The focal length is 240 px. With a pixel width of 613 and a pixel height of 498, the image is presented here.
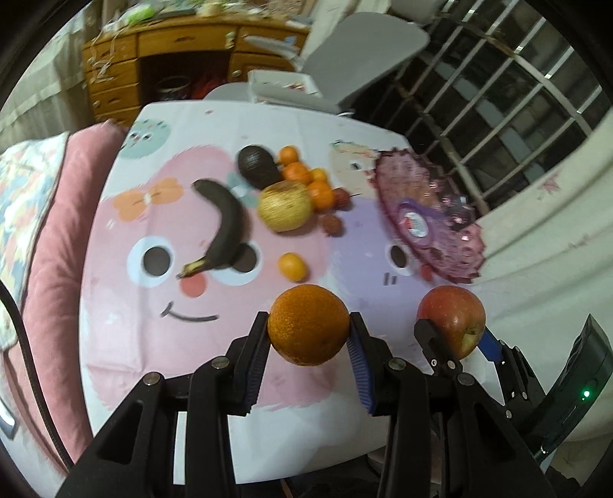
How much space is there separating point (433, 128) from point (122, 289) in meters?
0.833

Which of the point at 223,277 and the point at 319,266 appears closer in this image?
the point at 223,277

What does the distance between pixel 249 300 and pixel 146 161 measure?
0.928 ft

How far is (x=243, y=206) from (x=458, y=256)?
38.8 cm

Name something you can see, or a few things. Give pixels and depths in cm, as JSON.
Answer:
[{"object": "speckled yellow pear", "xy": [284, 207], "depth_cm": 27.4}, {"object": "dark avocado", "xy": [258, 167], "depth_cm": 29.9}, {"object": "worktop", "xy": [127, 356], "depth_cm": 19.6}, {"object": "blackened banana", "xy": [226, 226], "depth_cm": 27.1}]

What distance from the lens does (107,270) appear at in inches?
8.73

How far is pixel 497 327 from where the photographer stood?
330 mm

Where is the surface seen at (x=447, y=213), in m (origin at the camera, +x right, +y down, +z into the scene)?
(0.300, -0.100, 0.429)

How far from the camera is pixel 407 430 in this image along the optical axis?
4.6cm

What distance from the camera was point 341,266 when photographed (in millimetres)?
327

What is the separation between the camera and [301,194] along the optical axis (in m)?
0.281

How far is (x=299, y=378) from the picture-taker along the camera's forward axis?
0.827 feet

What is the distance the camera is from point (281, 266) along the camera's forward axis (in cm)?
28.1

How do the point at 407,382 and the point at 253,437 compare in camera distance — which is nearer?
the point at 407,382

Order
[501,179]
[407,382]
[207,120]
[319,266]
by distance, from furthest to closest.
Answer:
[501,179]
[207,120]
[319,266]
[407,382]

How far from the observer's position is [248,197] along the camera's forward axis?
32.5 centimetres

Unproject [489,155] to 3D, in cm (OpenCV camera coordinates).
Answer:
(47.5, -27.0, 42.6)

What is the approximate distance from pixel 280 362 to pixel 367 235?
0.231 m
